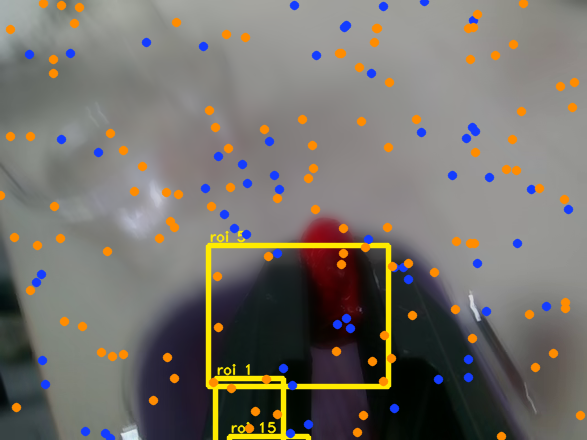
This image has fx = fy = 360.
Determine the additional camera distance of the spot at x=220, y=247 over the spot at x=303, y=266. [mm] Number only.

177

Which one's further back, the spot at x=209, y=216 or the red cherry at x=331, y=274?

spot at x=209, y=216

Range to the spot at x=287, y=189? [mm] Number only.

270

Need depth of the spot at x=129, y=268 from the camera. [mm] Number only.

255

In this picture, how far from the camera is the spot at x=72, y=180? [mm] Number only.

289

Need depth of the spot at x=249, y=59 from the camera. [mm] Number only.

324

